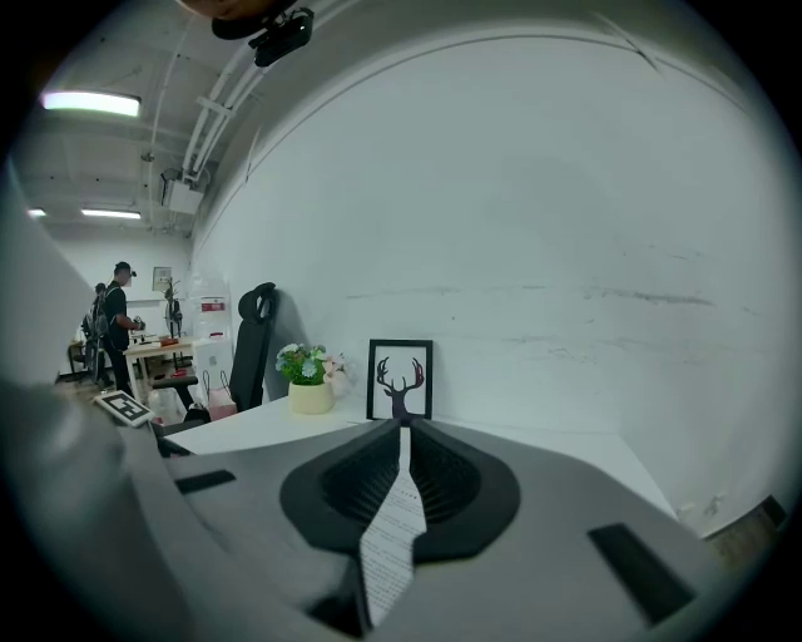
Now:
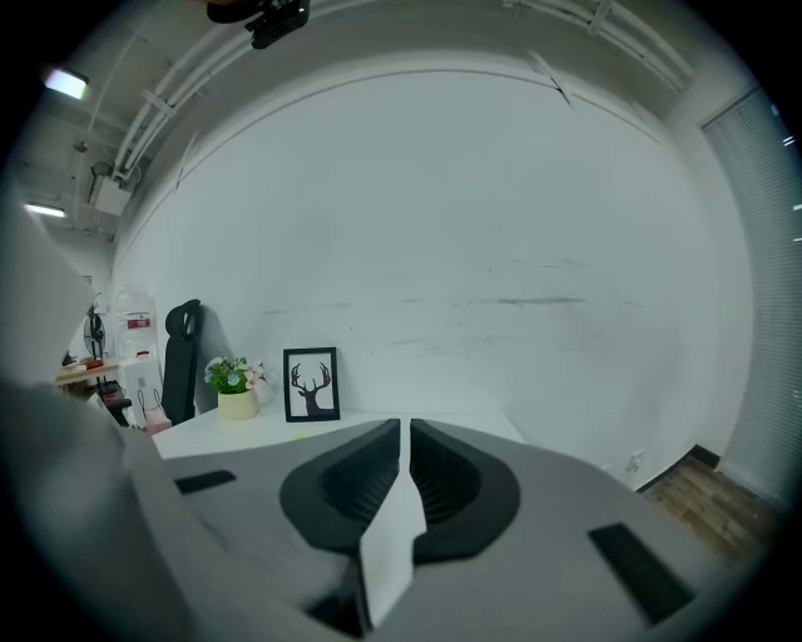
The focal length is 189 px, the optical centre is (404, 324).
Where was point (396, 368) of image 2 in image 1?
[507, 371]
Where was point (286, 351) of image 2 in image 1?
[373, 342]
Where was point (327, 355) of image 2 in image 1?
[422, 349]
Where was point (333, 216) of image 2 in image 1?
[428, 187]
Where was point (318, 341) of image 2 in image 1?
[412, 332]
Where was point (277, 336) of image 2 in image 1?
[363, 324]
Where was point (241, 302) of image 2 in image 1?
[320, 286]
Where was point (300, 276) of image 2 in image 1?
[389, 256]
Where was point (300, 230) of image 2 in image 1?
[387, 205]
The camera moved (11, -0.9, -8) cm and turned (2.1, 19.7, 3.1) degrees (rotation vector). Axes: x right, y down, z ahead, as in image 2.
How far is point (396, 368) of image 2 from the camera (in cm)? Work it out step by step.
Match in image 1: (507, 371)
Lens distortion: too large to triangulate
Depth by eye ~ 50.3 cm
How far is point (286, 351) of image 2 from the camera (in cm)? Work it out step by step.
Match in image 1: (373, 342)
Lens distortion: too large to triangulate
Depth by eye ~ 47.9 cm
